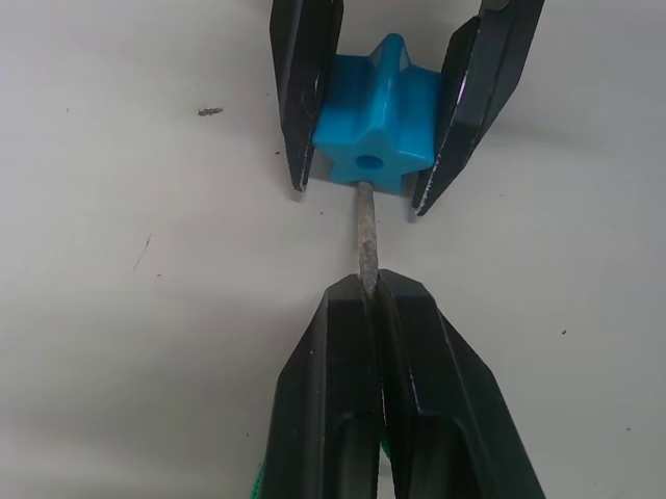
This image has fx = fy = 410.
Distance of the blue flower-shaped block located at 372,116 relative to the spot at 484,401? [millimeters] 67 millimeters.
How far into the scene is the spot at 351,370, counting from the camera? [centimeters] 6.1 centimeters.
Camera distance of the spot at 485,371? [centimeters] 6.5 centimeters.
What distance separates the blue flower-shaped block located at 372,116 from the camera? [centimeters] 9.8 centimeters.
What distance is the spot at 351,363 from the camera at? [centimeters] 6.2 centimeters.
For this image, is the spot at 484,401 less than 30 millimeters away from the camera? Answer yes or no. No.
